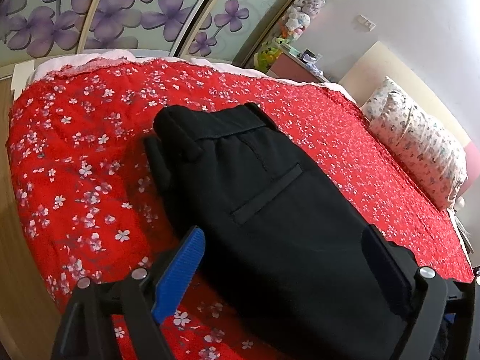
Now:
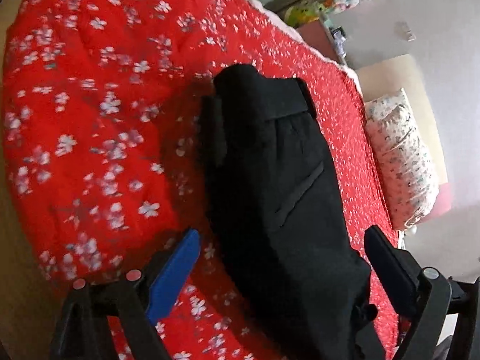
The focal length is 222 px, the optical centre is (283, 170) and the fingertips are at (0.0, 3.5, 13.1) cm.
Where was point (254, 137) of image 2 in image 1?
[186, 156]
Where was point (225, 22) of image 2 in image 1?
[164, 85]
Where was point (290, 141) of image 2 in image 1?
[239, 152]
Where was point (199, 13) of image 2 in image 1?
[137, 87]
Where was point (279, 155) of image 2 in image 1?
[224, 166]
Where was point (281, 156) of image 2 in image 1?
[229, 167]
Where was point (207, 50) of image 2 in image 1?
[150, 111]
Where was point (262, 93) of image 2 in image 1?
[190, 121]
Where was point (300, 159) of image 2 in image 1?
[260, 166]
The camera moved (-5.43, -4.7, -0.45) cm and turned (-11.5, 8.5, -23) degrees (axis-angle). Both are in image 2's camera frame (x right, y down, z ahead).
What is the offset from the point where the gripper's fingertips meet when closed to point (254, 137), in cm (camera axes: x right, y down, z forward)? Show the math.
Match in image 1: (186, 156)
Lens distortion: too large to triangulate
Depth by eye ≈ 13.1 cm
Right of the camera = (x - centre x) * depth / focal length = (254 - 283) * 13.1 / 222 = -1.7 cm
Down from the camera = (y - centre y) * depth / focal length = (137 - 170) * 13.1 / 222 = -1.9 cm
From the fingertips = (right, down, depth) - fingertips = (-1.7, -1.9, 13.1) - (0.0, 3.5, 13.1) = (-1.7, -5.4, 0.0) cm
Would closing now pinch that exact spot? no
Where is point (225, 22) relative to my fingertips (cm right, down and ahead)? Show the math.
Match in image 1: (164, 85)
Lens distortion: too large to triangulate
Depth by eye ≈ 17.9 cm
Right of the camera ≈ -5.8 cm
Down from the camera ≈ -14.7 cm
From the fingertips = (right, down, depth) - fingertips = (-5.8, -14.7, 17.9) - (0.0, 3.5, 13.1) = (-5.8, -18.2, 4.8) cm
Would closing now pinch that exact spot? no
